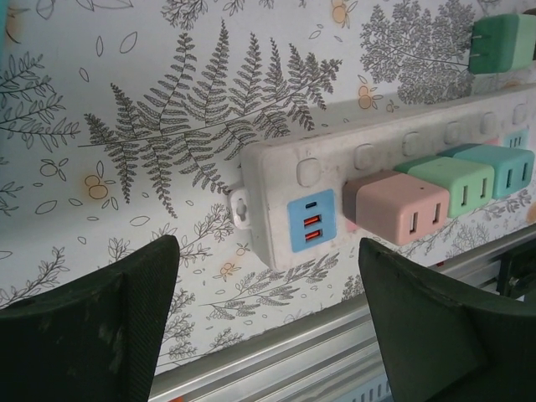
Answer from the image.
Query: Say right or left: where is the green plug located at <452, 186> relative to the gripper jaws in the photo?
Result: right
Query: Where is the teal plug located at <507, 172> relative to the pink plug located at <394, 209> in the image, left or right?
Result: right
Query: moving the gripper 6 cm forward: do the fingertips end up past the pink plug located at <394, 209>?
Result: yes
